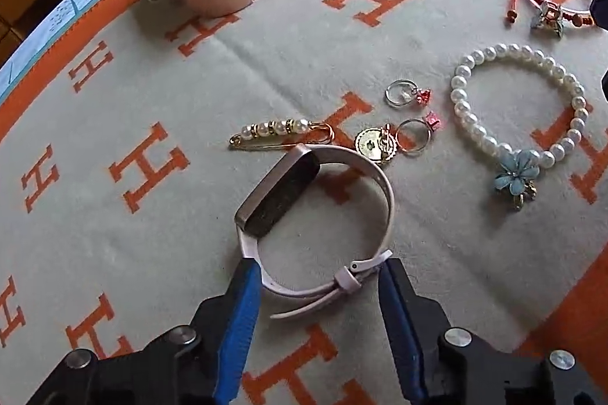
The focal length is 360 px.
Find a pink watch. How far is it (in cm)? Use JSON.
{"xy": [286, 182], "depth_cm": 14.5}
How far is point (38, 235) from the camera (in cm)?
19.7
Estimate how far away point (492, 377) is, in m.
0.062
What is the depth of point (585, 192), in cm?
12.9
